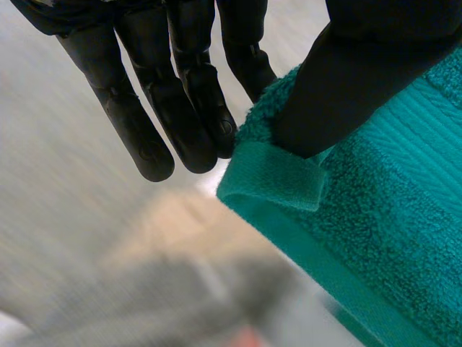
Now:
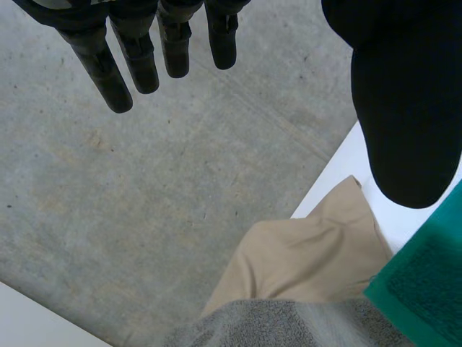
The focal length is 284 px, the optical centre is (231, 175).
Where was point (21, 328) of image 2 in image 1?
out of view
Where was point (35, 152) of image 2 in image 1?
out of view
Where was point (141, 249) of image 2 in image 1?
[40, 206]
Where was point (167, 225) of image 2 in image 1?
[75, 185]
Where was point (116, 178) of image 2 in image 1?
[20, 127]
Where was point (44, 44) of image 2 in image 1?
out of view
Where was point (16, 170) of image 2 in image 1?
out of view
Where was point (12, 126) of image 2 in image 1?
out of view
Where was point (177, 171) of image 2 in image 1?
[94, 132]
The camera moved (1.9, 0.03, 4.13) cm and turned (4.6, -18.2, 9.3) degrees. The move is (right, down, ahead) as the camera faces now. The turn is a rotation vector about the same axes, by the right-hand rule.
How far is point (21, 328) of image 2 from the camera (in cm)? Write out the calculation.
In image 1: out of view, so can't triangulate
Depth by eye ≈ 49.6 cm
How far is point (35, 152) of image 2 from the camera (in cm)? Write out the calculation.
In image 1: out of view, so can't triangulate
Depth by eye ≈ 53.4 cm
